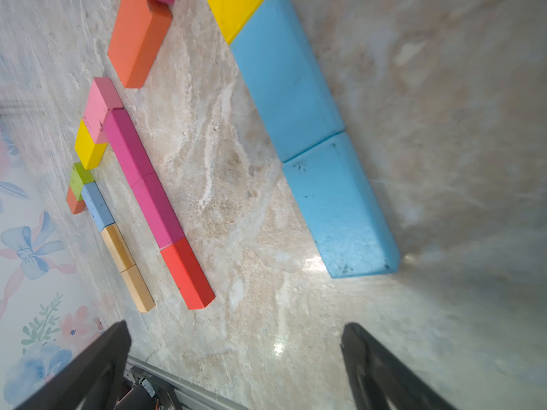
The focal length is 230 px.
Next target the yellow block at (88, 150): what gripper-frame move gets the fingertips there? Use a full sentence.
Answer: The displacement from the fingertips to the yellow block at (88, 150) in the end-effector frame is 17.2 cm left, 2.4 cm up and 19.4 cm forward.
how to center the jaws on the orange block at (143, 22)? left or right, up or down, how much
Use a full sentence.
Answer: You point straight at the orange block at (143, 22) after moving 6.1 cm left and 11.9 cm up.
my fingertips and the small blue block at (91, 194), less than 18 cm apart?
Answer: no
Along the approach direction, how far must the gripper still advance to reach the orange block at (143, 22)? Use a full sentence.
Answer: For the fingertips to be even with the orange block at (143, 22), the arm must advance 11.0 cm.
